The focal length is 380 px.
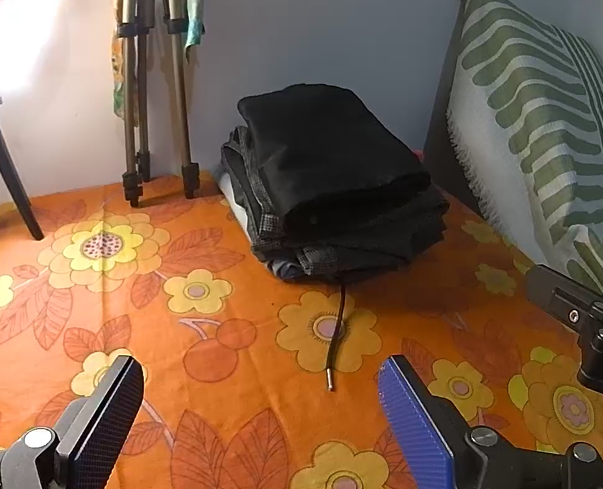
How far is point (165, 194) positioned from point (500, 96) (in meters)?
0.561

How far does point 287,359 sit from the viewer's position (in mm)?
303

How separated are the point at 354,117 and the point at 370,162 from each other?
3.18 inches

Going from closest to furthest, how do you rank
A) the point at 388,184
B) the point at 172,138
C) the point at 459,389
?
the point at 459,389 → the point at 388,184 → the point at 172,138

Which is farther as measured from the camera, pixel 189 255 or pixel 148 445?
pixel 189 255

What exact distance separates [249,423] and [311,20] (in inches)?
20.53

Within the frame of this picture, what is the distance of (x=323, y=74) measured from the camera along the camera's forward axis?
1.827 feet

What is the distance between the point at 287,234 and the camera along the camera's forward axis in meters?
0.356

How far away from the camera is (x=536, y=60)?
1.674 feet

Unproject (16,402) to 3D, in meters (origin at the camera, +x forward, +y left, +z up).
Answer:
(0.223, 0.225, -0.127)

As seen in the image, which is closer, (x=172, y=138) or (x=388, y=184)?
(x=388, y=184)

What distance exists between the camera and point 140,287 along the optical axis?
0.353 meters

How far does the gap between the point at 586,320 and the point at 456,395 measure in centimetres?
18.1

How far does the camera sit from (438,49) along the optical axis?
61.1 centimetres

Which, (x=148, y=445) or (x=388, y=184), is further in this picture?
(x=388, y=184)

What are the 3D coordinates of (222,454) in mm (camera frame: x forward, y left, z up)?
(227, 51, -143)

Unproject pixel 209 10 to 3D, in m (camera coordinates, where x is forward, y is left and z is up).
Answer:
(0.429, 0.113, 0.313)

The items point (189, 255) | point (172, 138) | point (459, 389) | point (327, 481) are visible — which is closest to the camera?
point (327, 481)

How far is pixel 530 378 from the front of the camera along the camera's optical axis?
1.016ft

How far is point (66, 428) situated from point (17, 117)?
1.708ft

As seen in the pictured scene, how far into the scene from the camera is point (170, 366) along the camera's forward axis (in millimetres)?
282

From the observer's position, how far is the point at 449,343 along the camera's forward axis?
1.113 ft

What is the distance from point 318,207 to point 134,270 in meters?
0.201
